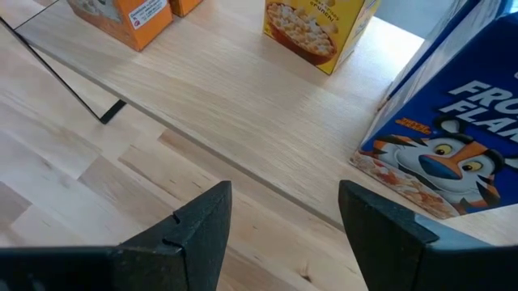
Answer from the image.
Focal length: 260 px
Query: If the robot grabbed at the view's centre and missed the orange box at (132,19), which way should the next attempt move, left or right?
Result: left
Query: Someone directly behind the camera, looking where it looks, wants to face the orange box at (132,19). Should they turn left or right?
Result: left
